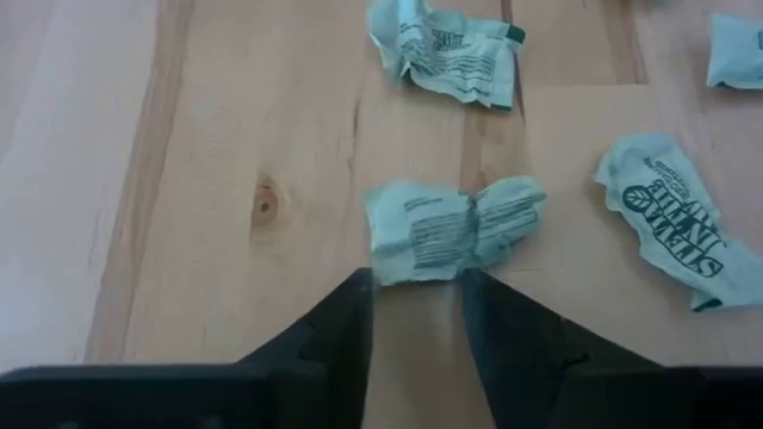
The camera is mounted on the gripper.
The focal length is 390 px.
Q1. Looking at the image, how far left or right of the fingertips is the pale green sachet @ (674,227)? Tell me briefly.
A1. 7.3 cm to the right to line up with the pale green sachet @ (674,227).

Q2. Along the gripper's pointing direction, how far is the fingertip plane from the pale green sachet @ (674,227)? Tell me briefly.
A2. That'd be 0.6 cm.

